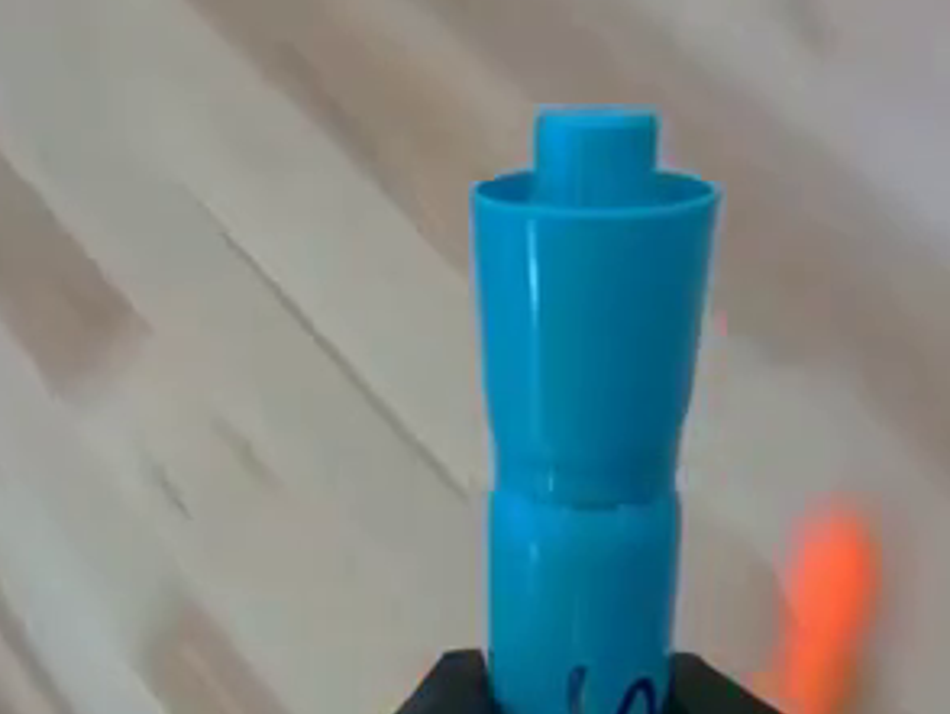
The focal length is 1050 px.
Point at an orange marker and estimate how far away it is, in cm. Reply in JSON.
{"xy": [832, 579], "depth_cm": 24.4}
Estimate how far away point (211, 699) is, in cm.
34.2
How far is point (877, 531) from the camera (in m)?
0.242
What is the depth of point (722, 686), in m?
0.096
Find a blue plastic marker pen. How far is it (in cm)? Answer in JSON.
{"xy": [592, 227], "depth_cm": 7.1}
